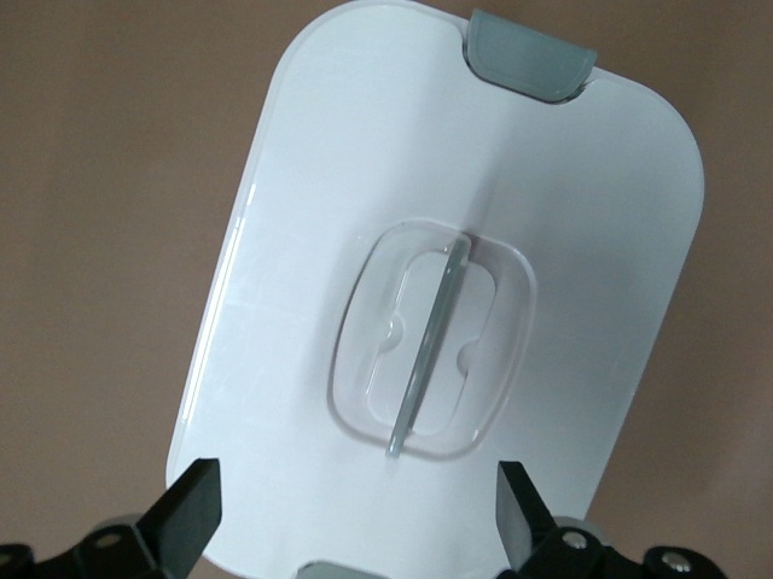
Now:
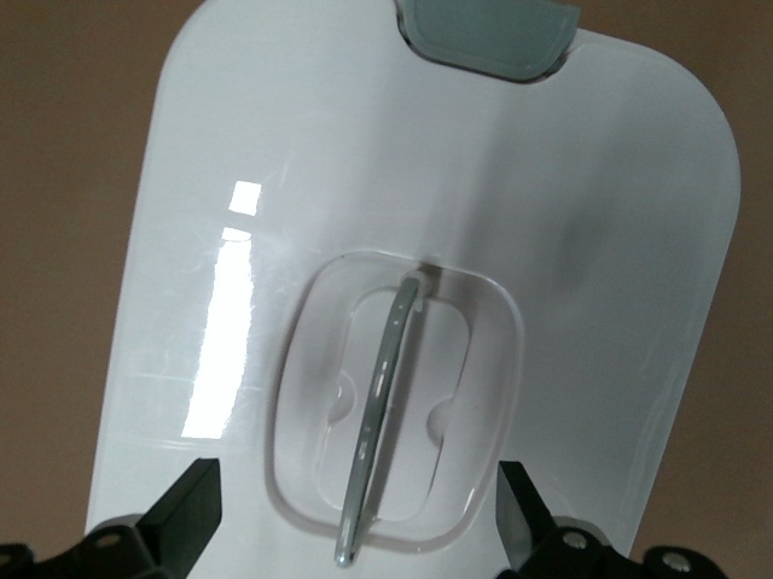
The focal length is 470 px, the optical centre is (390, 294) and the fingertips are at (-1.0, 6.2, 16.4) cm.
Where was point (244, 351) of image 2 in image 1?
[320, 292]
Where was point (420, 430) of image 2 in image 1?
[452, 362]
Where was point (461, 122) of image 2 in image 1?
[503, 129]
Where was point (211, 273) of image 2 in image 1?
[302, 227]
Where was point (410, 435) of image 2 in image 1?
[444, 366]
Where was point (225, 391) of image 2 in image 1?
[301, 322]
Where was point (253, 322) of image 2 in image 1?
[328, 269]
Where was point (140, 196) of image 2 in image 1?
[249, 165]
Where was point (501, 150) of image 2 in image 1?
[530, 153]
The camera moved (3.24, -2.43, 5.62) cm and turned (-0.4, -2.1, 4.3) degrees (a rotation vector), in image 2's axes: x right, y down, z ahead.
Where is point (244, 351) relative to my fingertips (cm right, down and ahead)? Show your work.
Same point in image 1: (320, 292)
Lens distortion: small
Corrected for the turn = (320, 292) rotated by (0.4, 2.1, -4.3) degrees = (337, 293)
Parallax in x = 337 - 244 = 93 px
Pixels from centre = 337 - 390 = -53 px
Depth = (focal length * move right - pixels from centre * move ahead) / parallax = (470 * 3.24 - (-53) * 5.62) / 93 = (1522.8 - (-297.86)) / 93 = 1820.66 / 93 = 19.6 cm
Right of the camera = (x - centre x) * depth / focal length = (244 - 390) * 19.6 / 470 = -6.1 cm
Down from the camera = (y - centre y) * depth / focal length = (351 - 294) * 19.6 / 470 = 2.4 cm
From the fingertips = (right, down, depth) - fingertips = (-6.1, 2.4, 19.6) - (-1.0, 6.2, 16.4) = (-5.1, -3.8, 3.2) cm
Would the fingertips close on that exact spot? no
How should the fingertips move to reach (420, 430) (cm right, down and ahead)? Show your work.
Same point in image 1: (452, 362)
Lens distortion: small
Corrected for the turn = (452, 362) rotated by (0.4, 2.1, -4.3) degrees = (474, 354)
Parallax in y = 354 - 430 = -76 px
Pixels from centre = 354 - 294 = 60 px
Depth = (focal length * move down - pixels from centre * move ahead) / parallax = (470 * (-2.43) - 60 * 5.62) / (-76) = (-1142.1 - 337.2) / (-76) = -1479.3 / (-76) = 19.5 cm
Right of the camera = (x - centre x) * depth / focal length = (420 - 390) * 19.5 / 470 = 1.2 cm
Down from the camera = (y - centre y) * depth / focal length = (430 - 294) * 19.5 / 470 = 5.6 cm
From the fingertips = (right, down, depth) - fingertips = (1.2, 5.6, 19.5) - (-1.0, 6.2, 16.4) = (2.2, -0.6, 3.1) cm
Would the fingertips close on that exact spot? no
